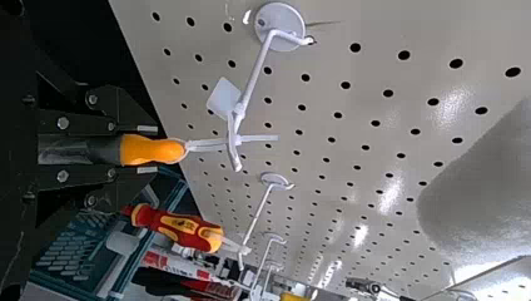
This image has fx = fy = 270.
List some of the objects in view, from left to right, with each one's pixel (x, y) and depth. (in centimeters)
red and yellow screwdriver: [188, 231], 26.5 cm
white metal pegboard hook: [272, 237], 43.9 cm
white metal pegboard hook: [272, 265], 56.2 cm
white metal pegboard hook: [273, 182], 31.1 cm
white metal pegboard hook: [278, 26], 17.0 cm

